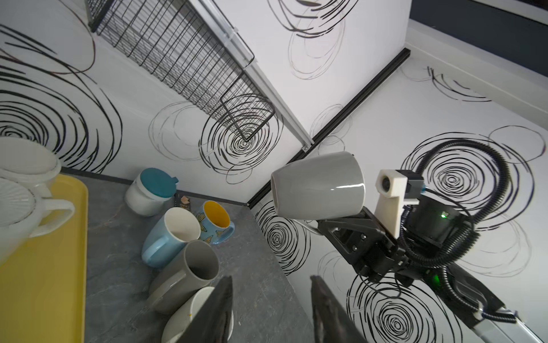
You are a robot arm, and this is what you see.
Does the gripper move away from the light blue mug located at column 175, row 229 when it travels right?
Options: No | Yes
Yes
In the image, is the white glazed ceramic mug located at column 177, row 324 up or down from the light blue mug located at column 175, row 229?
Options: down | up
down
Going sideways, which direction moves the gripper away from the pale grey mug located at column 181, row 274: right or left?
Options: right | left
right
